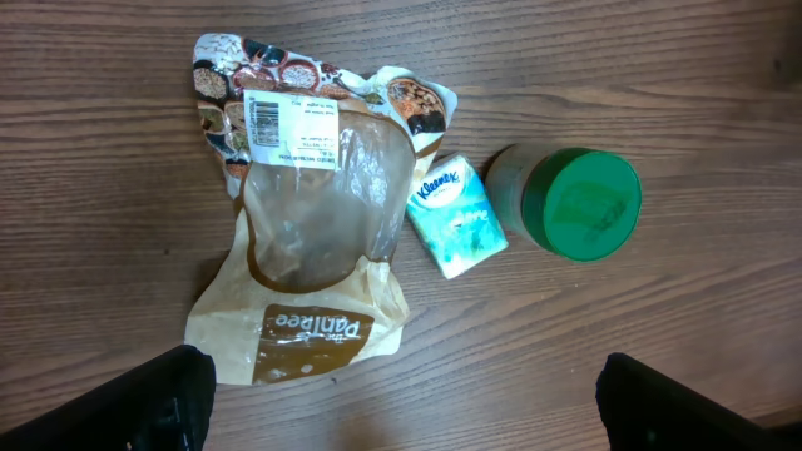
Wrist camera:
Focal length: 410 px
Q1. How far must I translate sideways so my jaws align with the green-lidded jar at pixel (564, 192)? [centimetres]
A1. Right 9.1 centimetres.

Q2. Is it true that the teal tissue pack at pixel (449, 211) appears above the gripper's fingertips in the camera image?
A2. Yes.

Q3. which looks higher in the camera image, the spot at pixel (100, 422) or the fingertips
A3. The fingertips.

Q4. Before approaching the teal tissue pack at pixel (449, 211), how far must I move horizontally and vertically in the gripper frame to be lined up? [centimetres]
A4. Right 3.1 centimetres; down 4.0 centimetres.

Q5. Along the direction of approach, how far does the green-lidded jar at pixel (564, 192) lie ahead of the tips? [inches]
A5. 5.7 inches.

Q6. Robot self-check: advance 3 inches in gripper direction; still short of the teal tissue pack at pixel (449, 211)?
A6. Yes.

